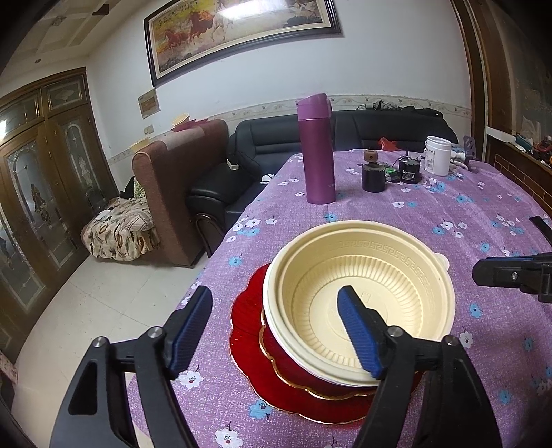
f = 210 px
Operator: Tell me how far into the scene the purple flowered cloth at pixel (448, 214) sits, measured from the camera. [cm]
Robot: approximately 33.5 centimetres
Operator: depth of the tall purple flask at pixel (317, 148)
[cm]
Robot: approximately 38.6 centimetres
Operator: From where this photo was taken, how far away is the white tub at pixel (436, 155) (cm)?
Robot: approximately 45.9 centimetres
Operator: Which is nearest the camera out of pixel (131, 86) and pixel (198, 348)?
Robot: pixel (198, 348)
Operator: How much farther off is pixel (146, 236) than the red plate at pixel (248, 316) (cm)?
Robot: approximately 116.3 centimetres
